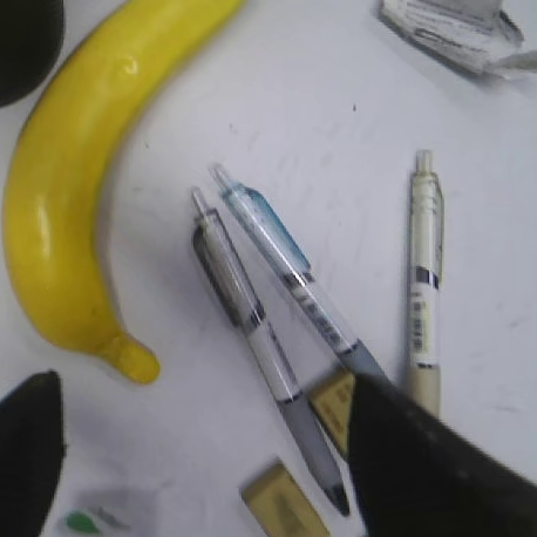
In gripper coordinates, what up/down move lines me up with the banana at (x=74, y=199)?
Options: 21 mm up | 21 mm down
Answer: 21 mm up
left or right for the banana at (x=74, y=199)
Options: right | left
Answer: left
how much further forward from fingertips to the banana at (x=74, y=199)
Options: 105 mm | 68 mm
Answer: 105 mm
